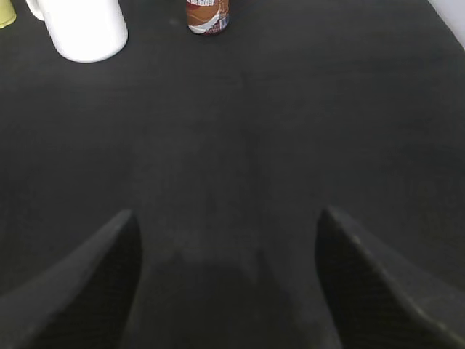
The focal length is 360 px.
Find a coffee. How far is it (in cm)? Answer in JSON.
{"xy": [207, 14], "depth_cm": 39.4}
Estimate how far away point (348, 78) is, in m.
0.366
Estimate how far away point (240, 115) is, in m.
0.335
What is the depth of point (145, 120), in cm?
33.4
